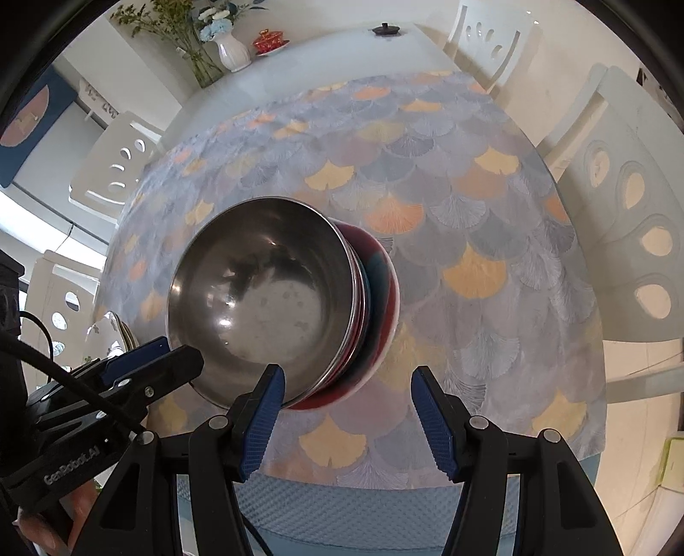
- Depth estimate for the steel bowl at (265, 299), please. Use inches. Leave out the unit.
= 7.0
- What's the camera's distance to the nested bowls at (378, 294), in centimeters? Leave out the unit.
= 14.2
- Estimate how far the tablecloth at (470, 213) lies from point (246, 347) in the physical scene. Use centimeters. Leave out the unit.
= 22.3
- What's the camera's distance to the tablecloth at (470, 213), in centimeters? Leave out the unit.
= 21.8
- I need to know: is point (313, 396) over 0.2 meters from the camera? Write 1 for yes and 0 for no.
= 0
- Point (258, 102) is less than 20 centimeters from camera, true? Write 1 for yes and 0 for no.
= 0
